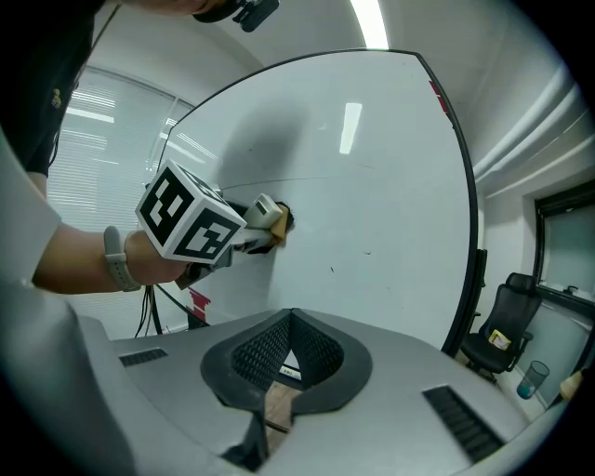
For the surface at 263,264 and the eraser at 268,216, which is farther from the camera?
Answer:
I think the surface at 263,264.
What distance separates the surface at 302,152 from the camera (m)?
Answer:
I'd say 0.263 m.
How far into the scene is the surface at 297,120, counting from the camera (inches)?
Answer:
Looks like 10.6 in.
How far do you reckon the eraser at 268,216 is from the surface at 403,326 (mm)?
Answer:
314 mm or so.
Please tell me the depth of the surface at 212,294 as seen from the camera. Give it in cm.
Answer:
Close to 34.8 cm.
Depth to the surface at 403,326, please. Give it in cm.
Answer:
Its depth is about 18.9 cm.
